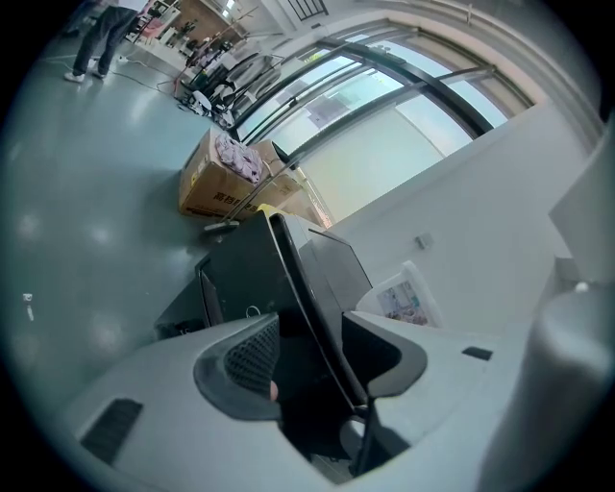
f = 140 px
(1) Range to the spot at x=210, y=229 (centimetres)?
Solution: About 81.3 centimetres.
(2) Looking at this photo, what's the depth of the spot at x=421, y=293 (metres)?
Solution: About 0.136 metres.
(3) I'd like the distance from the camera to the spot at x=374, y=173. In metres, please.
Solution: About 1.131 metres.
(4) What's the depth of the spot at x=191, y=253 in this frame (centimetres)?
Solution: About 76.5 centimetres.
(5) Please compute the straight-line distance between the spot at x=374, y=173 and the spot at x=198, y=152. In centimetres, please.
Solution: About 136.9 centimetres.
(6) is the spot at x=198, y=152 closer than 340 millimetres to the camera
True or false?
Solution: False.
